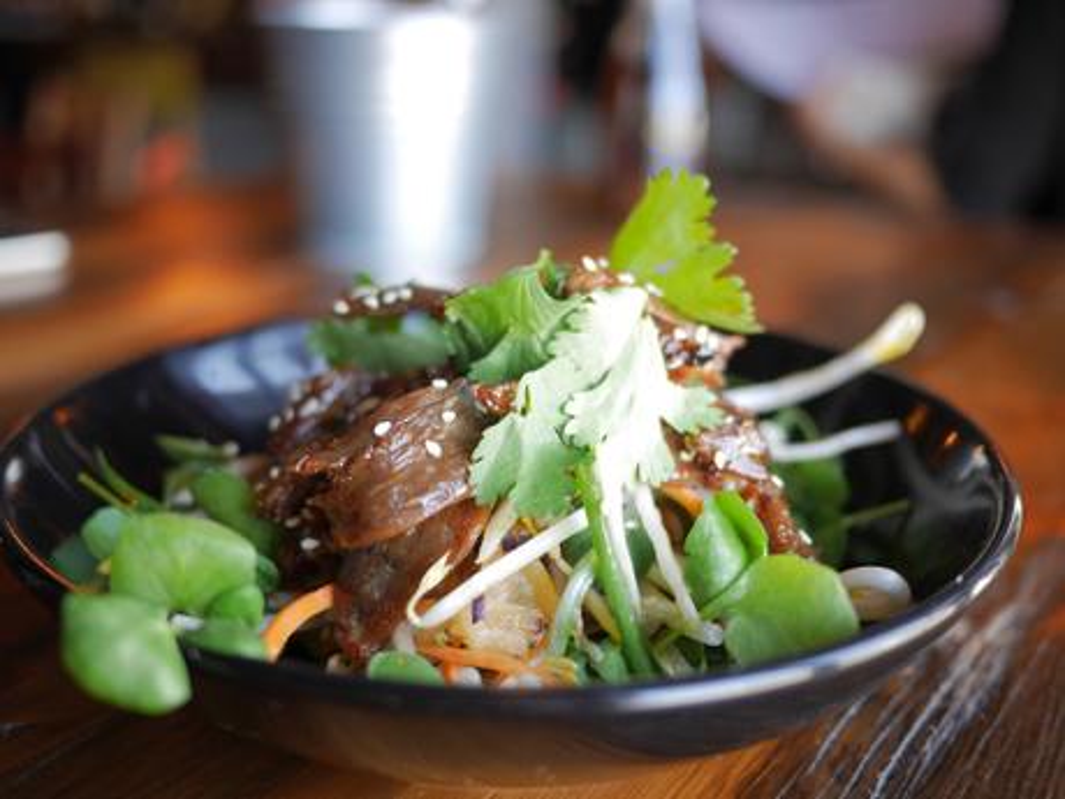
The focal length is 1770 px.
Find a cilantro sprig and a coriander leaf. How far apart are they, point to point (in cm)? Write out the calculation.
Cilantro sprig: at (684, 253), depth ≈ 32.6 cm
Coriander leaf: at (540, 413), depth ≈ 28.8 cm
Difference in the image plane ≈ 4.0 cm
Depth difference = 32.6 − 28.8 = 3.8 cm
Straight-line distance = √(difference in the image plane² + depth difference²) = √(4.0² + 3.8²) = 5.5 cm
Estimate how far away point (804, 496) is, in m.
0.35
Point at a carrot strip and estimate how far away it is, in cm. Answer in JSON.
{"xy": [295, 619], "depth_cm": 28.0}
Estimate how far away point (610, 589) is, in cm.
28.6
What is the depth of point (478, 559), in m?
0.29
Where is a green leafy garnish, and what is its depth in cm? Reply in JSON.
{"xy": [589, 411], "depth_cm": 28.9}
